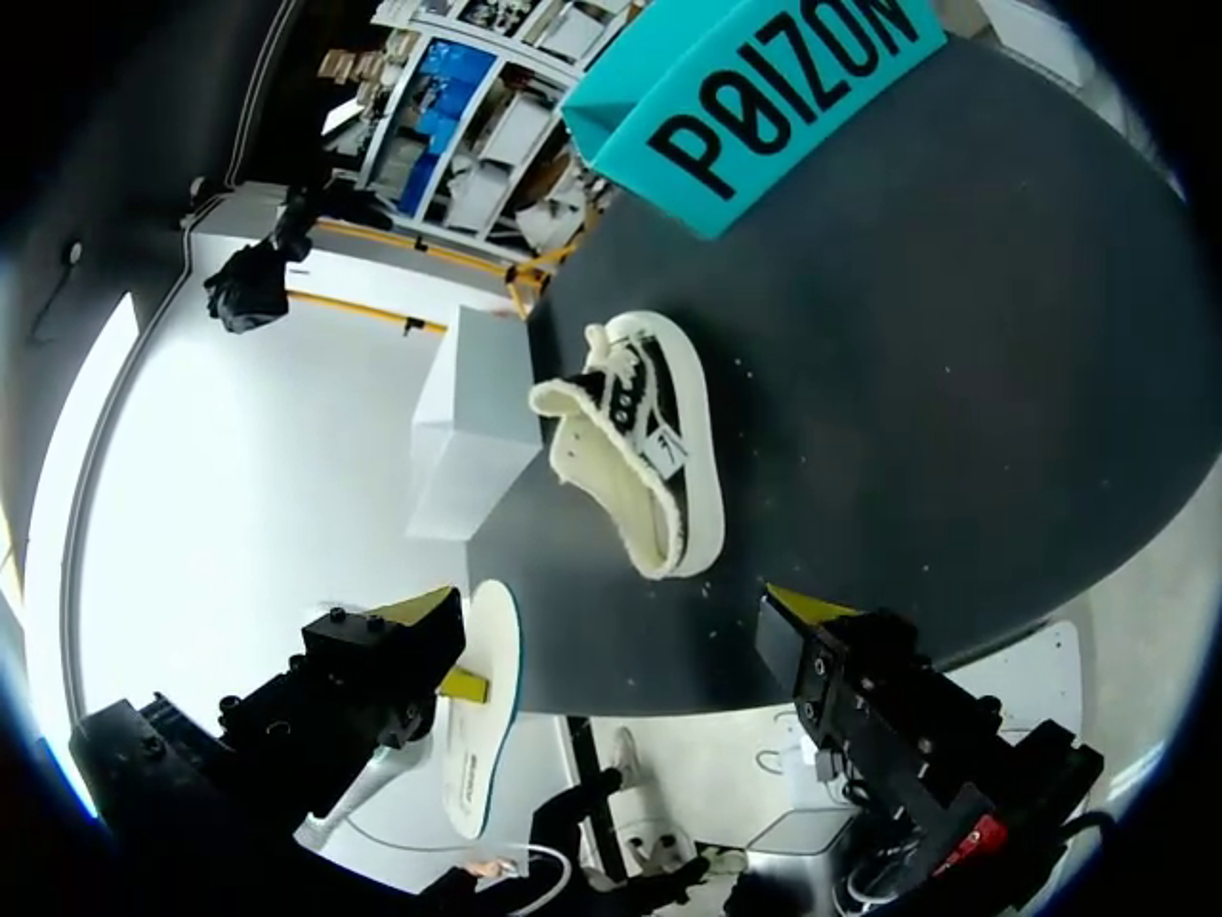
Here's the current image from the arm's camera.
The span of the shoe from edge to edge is 139 millimetres.
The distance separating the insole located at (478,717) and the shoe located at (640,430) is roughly 265 millimetres.
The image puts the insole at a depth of 258 millimetres.
